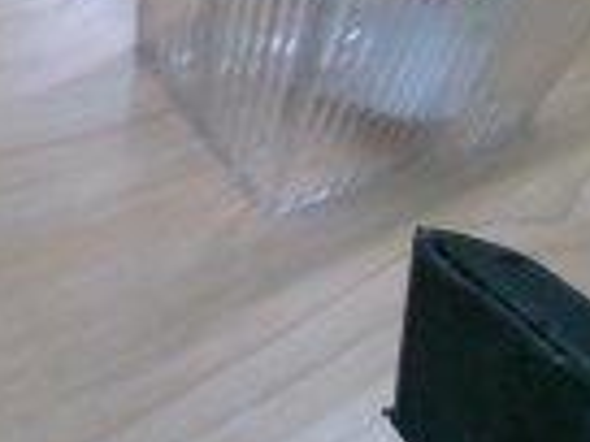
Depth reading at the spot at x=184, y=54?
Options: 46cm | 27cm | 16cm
27cm
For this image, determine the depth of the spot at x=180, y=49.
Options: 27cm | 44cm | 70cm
27cm
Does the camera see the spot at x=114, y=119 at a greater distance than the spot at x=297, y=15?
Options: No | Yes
Yes
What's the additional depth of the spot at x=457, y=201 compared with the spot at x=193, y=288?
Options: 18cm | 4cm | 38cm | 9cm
4cm
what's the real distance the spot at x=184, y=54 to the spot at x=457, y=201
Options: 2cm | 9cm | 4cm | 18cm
9cm
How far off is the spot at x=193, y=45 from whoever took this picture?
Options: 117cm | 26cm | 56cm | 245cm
26cm
